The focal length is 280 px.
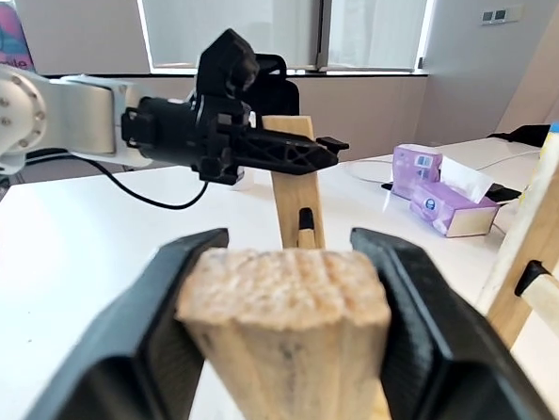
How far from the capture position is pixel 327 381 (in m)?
0.069

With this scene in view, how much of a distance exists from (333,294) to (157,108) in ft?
0.652

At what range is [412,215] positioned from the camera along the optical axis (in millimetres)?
594

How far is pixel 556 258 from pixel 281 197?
0.679ft

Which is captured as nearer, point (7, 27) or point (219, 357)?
point (219, 357)

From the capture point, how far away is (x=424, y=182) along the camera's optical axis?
619 millimetres

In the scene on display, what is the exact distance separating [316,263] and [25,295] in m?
0.447

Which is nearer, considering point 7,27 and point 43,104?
point 43,104

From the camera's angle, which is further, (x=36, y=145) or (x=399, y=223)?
(x=399, y=223)

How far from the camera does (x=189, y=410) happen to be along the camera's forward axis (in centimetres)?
6.7

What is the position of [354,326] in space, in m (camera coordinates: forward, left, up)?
(0.059, -0.016, -0.025)

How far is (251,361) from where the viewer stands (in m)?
0.066

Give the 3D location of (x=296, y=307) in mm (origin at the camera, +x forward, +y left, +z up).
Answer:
(60, -4, -21)

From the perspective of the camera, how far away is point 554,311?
0.173 m

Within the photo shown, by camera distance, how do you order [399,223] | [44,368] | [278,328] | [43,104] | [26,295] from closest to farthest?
[278,328] < [43,104] < [44,368] < [26,295] < [399,223]

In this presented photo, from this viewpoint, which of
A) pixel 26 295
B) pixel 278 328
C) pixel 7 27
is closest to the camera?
pixel 278 328

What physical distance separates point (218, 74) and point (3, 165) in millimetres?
175

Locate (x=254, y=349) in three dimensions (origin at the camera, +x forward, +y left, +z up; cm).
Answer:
(6.3, 0.6, -3.2)

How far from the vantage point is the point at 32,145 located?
0.679ft

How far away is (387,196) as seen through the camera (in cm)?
68.2

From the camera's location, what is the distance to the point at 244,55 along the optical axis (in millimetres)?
201

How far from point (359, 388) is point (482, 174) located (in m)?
0.541

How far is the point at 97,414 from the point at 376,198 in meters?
0.682
